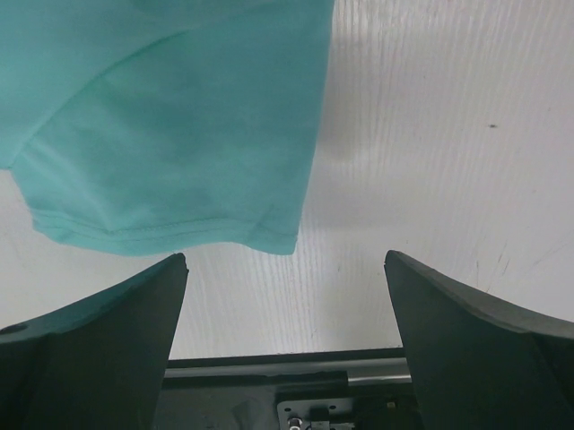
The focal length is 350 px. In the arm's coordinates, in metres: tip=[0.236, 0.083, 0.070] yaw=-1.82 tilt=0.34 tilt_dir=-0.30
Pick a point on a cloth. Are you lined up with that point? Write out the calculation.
Cloth: at (160, 120)
Spot straight below the gripper: (284, 197)
Offset right in the picture ≈ -0.061 m
Offset up in the picture ≈ 0.045 m
Picture right, in the arm's axes = (cos(yaw), sin(yaw)) = (cos(-1.82), sin(-1.82)) = (-0.247, -0.969)
Picture up, in the arm's axes = (-sin(yaw), cos(yaw)) = (0.969, -0.247)
Move = offset right × picture right + offset up × picture up = -0.061 × (-0.247, -0.969) + 0.045 × (0.969, -0.247) = (0.059, 0.048) m
Target = tip + move = (0.236, 0.083) + (0.059, 0.048) = (0.295, 0.131) m
Distance to move = √(0.059² + 0.048²) = 0.076 m
Lined up (within 0.02 m)? 0.076 ≥ 0.02, so no
